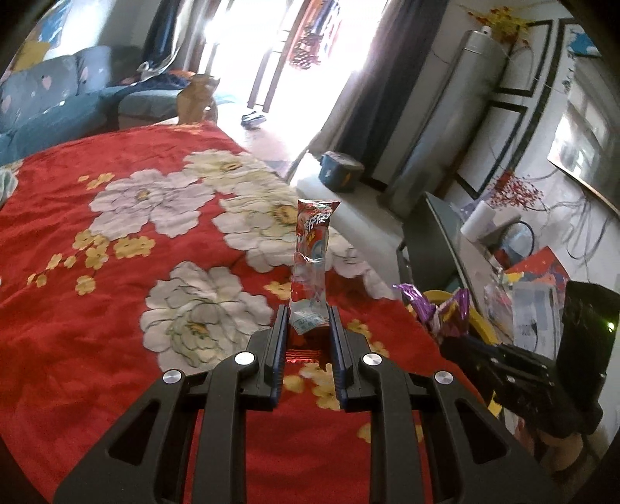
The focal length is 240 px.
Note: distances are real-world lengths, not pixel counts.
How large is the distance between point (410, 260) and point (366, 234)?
41.6 centimetres

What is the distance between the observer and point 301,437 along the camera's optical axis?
12.6 cm

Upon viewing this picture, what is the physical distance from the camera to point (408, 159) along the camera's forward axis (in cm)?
165.0

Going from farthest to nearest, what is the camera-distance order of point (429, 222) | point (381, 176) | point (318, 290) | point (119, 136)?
point (381, 176)
point (429, 222)
point (119, 136)
point (318, 290)

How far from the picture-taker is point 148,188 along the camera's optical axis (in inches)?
9.90

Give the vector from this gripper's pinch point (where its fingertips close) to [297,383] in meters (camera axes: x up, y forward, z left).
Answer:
(-0.059, 0.026, 0.007)

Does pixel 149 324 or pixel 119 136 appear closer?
pixel 149 324

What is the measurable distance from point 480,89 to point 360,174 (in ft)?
4.132

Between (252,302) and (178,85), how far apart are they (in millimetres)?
2166

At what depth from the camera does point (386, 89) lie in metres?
1.463

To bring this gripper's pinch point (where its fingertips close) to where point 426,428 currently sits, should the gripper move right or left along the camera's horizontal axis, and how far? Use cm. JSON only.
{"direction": "right", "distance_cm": 4.0}

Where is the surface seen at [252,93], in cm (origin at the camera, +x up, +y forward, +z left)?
(158.7, 191.5, 55.4)

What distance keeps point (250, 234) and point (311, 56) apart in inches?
113.06

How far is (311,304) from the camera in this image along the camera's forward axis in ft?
0.381

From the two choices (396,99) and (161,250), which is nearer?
(161,250)

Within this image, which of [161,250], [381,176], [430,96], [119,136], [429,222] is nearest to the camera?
[161,250]

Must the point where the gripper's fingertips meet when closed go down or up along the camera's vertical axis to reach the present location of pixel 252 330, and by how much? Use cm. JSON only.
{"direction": "down", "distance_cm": 2.4}

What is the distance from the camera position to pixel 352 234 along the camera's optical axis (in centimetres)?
144.1

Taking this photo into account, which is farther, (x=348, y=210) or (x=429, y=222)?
(x=348, y=210)

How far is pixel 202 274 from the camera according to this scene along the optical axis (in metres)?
0.193

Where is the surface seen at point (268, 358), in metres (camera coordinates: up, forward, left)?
(-0.037, 0.079, 0.014)

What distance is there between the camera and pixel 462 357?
144 mm

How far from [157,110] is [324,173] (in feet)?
4.429

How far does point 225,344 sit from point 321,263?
98mm

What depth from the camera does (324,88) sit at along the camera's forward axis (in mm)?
2147

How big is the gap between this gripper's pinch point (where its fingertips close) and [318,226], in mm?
51

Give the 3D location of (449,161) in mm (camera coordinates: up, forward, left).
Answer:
(726, 1526, -1107)
